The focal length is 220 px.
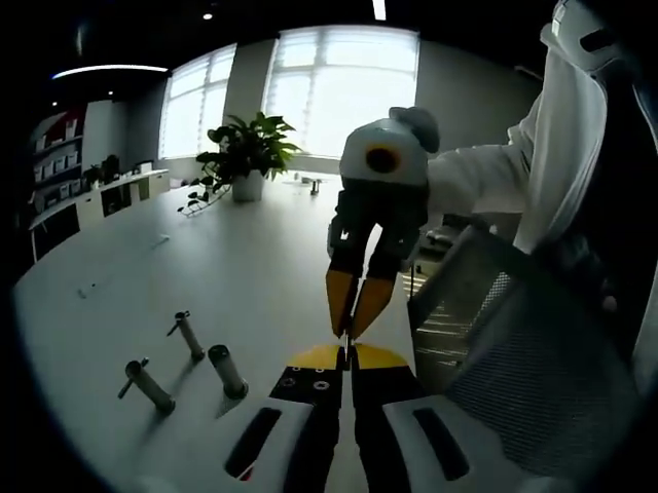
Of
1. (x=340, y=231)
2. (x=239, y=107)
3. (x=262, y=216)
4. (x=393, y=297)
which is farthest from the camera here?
(x=239, y=107)

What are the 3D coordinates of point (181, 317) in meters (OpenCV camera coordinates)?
(-0.159, 0.066, 0.163)

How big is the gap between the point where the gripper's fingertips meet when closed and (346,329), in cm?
3.3

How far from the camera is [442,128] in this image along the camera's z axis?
75.67 inches

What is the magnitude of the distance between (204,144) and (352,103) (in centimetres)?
229.0

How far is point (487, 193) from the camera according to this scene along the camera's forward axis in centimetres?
23.2

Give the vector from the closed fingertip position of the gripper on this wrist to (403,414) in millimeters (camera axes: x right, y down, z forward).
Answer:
(16, -6, -62)

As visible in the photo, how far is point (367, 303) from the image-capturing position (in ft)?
0.491

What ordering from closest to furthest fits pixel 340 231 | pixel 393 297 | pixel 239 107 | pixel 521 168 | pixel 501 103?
pixel 340 231 → pixel 521 168 → pixel 393 297 → pixel 501 103 → pixel 239 107

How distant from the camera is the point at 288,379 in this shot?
7.7cm

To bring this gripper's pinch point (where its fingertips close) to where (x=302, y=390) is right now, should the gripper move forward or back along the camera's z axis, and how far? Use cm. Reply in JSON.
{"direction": "back", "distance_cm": 4.5}

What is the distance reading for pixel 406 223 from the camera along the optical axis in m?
0.175

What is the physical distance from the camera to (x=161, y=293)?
0.263 meters

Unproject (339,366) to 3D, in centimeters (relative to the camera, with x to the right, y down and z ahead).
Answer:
(-0.1, 5.4, 9.2)

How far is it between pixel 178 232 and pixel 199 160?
1.120 feet

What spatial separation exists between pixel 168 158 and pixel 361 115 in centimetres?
337.3

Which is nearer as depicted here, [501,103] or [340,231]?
[340,231]

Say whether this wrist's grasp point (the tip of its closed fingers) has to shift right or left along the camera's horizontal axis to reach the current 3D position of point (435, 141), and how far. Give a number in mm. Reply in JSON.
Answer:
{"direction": "right", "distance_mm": 76}

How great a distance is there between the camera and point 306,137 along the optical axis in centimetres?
226.3

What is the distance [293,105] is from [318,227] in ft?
7.557

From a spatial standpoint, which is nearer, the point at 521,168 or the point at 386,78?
the point at 521,168

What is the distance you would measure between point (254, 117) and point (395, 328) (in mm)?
2836

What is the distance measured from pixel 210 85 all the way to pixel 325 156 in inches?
92.95

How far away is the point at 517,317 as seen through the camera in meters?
0.177

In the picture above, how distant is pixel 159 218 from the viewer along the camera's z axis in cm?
54.8

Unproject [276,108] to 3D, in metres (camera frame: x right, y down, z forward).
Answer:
(-0.818, -1.744, 2.158)

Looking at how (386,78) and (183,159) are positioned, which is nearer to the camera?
(386,78)
